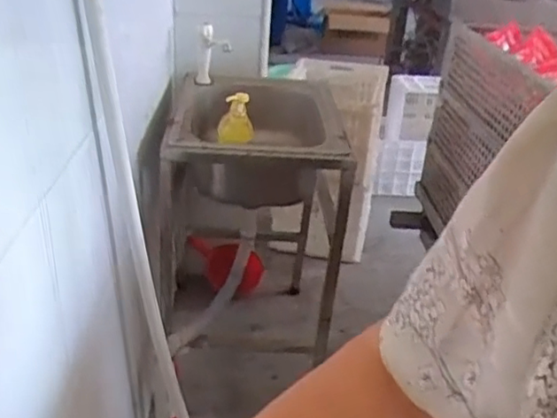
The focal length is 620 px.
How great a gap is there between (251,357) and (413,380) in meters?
1.153

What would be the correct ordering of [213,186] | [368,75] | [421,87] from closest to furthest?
1. [213,186]
2. [368,75]
3. [421,87]

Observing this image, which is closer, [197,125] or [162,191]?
[197,125]

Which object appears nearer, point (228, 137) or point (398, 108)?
point (228, 137)

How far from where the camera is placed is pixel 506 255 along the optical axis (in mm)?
268

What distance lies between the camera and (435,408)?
34.8 cm

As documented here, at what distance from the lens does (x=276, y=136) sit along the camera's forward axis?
70.87 inches

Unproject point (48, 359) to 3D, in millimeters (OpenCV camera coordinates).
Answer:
(-485, 316, 1291)

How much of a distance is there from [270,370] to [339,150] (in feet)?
1.887

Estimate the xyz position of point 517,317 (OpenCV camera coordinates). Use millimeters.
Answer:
(98, 44, 256)

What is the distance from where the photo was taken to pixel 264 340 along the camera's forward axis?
1.602m

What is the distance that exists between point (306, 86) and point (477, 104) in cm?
54.2

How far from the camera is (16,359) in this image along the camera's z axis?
1.256 meters

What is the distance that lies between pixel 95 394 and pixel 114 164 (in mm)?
569

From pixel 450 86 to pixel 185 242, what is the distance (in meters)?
0.877

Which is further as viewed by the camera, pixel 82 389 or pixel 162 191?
pixel 162 191

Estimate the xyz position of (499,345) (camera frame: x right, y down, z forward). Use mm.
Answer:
(94, 58, 265)

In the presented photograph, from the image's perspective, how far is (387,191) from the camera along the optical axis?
8.435 feet

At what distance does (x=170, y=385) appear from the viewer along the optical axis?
4.425ft

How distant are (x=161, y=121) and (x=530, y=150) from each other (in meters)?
1.037

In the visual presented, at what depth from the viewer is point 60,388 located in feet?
4.395

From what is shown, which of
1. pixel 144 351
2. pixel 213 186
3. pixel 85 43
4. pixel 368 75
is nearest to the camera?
pixel 85 43

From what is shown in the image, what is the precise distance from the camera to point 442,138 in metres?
1.529
